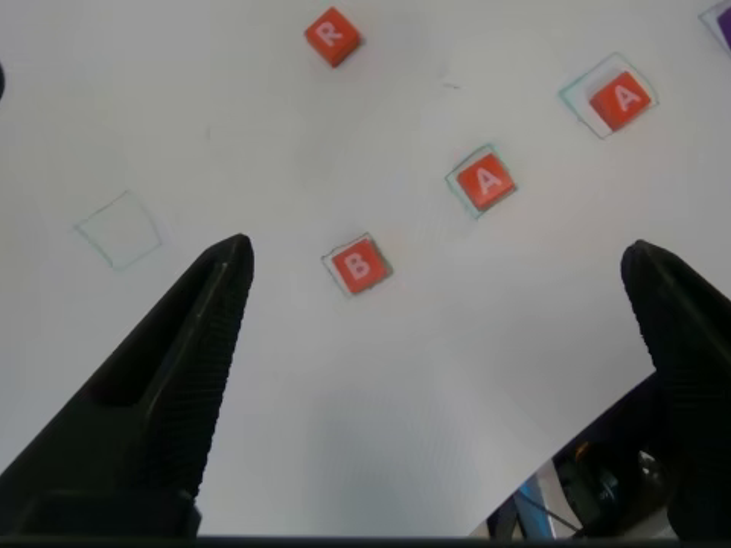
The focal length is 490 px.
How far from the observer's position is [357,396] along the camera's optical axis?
359mm

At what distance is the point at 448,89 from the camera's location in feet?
1.207

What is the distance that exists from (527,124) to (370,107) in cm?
11.9

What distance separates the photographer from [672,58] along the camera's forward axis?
0.354 m

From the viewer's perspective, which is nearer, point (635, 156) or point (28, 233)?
point (635, 156)

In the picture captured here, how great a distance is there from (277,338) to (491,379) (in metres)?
0.159

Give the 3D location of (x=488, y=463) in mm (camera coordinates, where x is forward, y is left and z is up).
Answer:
(348, -88, -136)

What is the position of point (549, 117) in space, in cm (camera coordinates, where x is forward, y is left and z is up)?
(36.0, -13.8, 11.7)

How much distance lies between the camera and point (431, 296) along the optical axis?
359mm

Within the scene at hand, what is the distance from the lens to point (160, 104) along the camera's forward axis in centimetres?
38.7

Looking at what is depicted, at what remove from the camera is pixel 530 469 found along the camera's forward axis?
345 millimetres

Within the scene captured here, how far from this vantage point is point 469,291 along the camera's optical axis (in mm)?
357

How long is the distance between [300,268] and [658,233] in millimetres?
265

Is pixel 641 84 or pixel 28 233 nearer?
pixel 641 84

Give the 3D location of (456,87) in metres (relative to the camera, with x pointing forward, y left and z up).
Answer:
(0.367, -0.069, 0.141)

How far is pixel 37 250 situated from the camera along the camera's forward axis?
0.389 meters

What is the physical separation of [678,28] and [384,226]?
0.886 feet

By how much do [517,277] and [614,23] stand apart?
0.209m

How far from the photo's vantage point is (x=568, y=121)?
358 mm

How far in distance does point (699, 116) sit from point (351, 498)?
1.254ft
